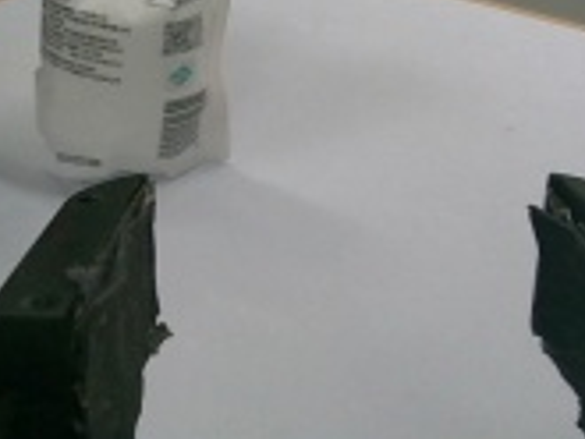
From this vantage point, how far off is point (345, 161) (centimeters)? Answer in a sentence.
Looking through the camera, point (345, 161) is about 36.4 cm away.
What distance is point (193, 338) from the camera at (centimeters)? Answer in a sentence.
Measured from the camera, point (193, 338) is 28.2 cm away.
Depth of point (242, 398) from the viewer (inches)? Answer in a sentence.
In camera coordinates, point (242, 398) has a depth of 10.3 in.
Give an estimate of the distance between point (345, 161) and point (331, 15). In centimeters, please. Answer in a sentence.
A straight line from point (345, 161) to point (331, 15) would be 15.9 cm long.
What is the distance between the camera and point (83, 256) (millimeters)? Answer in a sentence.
The depth of point (83, 256) is 81 mm.
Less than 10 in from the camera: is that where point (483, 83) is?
No
